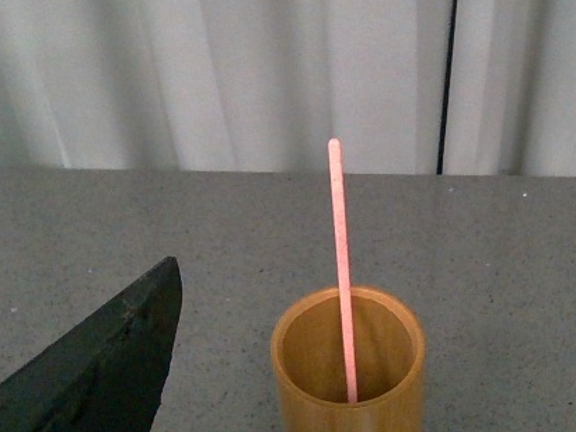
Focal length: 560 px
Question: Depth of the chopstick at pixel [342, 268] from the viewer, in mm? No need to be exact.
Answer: 308

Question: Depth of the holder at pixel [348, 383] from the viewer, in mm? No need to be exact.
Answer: 320

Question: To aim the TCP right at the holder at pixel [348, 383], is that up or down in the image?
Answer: down

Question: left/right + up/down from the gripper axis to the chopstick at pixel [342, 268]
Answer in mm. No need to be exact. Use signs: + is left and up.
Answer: (+15, -142)

